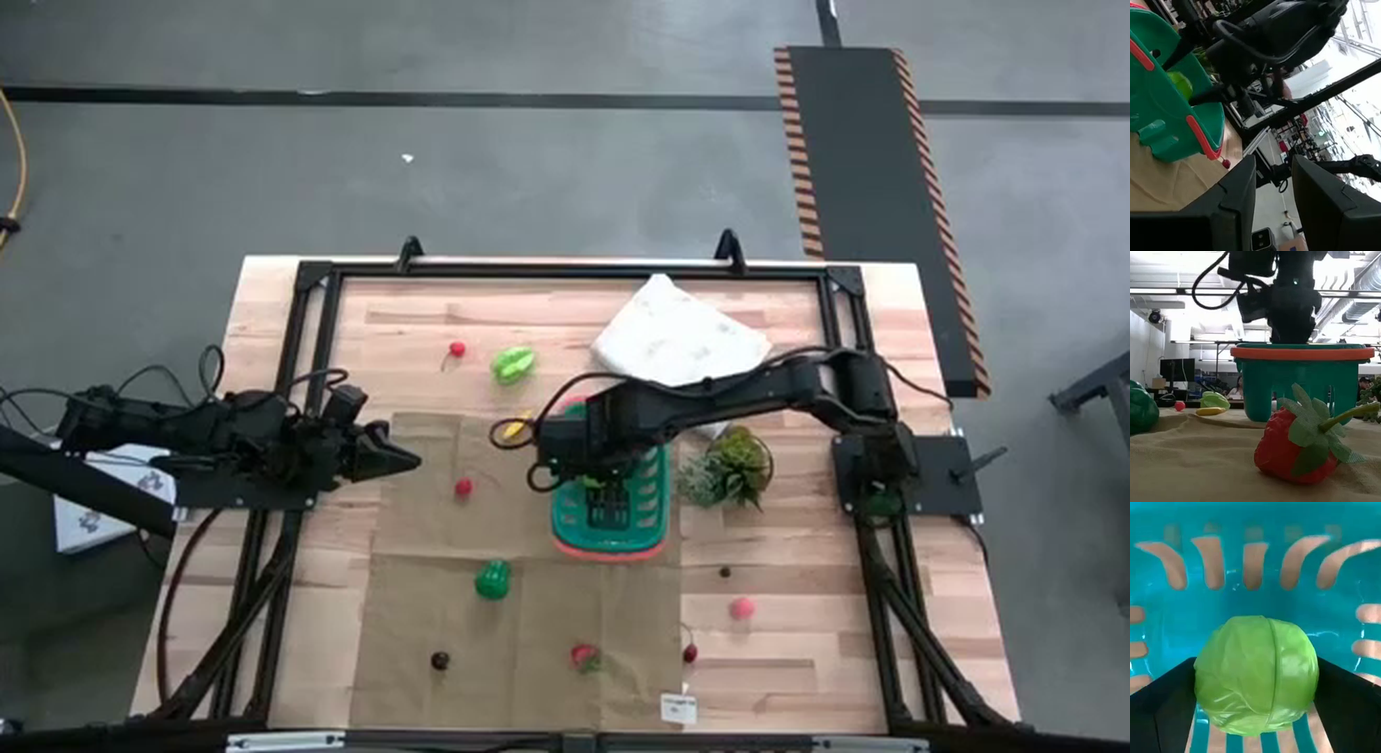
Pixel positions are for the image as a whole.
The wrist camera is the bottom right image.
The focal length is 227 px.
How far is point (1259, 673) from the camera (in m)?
0.08
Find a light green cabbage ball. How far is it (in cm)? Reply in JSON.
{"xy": [1256, 675], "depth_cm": 7.8}
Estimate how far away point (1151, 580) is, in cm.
14.4
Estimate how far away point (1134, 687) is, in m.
0.17
